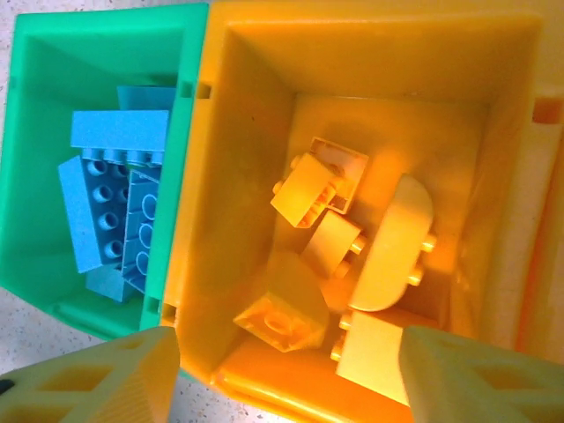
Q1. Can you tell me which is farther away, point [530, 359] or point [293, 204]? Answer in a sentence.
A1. In terms of distance to the camera, between point [530, 359] and point [293, 204] the larger belongs to point [293, 204].

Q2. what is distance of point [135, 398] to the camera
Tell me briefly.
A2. Point [135, 398] sits 0.07 m from the camera.

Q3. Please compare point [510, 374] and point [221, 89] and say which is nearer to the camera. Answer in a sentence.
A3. Point [510, 374] and point [221, 89] differ in depth, and the closer of them is point [510, 374].

